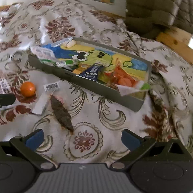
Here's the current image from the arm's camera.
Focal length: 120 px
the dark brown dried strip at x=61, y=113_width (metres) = 0.03
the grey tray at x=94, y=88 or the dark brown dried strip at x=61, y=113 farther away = grey tray
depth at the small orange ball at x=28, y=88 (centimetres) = 25
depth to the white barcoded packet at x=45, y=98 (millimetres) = 252
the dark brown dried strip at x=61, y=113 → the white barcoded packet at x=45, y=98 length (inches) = 2
